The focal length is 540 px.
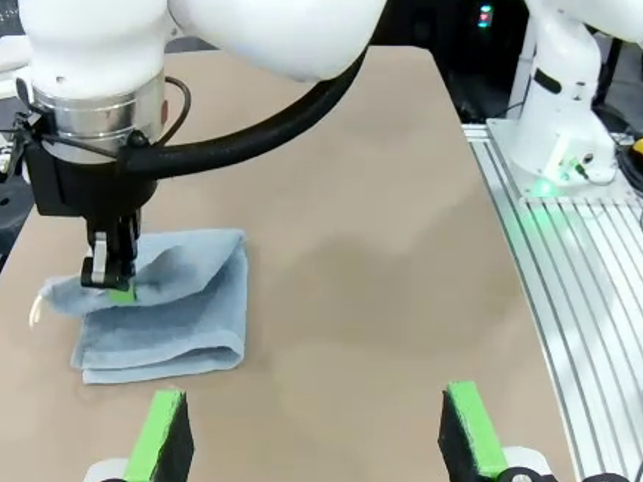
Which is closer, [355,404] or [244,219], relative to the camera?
[355,404]

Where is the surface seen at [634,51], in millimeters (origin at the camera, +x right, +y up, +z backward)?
(2247, 1383, -3240)

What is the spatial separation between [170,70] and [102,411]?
0.664m

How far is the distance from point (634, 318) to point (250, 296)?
0.552 metres

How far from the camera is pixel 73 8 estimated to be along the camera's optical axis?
0.244m

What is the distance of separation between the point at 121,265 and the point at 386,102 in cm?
54.9

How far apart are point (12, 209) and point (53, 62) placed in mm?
1307

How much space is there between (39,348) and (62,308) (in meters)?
0.069

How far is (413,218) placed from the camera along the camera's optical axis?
627mm

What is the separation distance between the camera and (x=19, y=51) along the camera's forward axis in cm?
105.5

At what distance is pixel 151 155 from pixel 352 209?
0.354 m

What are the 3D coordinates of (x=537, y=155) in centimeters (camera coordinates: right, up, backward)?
(37.5, 15.0, -87.8)

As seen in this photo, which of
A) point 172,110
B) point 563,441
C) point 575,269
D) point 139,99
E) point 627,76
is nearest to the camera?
point 139,99

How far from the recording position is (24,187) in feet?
4.703

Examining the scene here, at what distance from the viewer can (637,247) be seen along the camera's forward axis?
0.789 m

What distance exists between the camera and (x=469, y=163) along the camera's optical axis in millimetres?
706

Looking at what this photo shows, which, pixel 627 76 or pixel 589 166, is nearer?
pixel 589 166

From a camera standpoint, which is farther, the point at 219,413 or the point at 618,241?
the point at 618,241

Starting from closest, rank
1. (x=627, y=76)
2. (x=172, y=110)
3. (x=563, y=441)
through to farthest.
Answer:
(x=563, y=441) → (x=172, y=110) → (x=627, y=76)

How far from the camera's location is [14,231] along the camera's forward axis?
4.277 feet

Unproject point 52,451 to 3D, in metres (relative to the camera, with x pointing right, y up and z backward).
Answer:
(-0.240, -0.186, -0.411)

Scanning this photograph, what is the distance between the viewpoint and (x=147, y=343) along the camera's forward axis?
0.496 meters

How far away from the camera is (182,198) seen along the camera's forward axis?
2.144ft
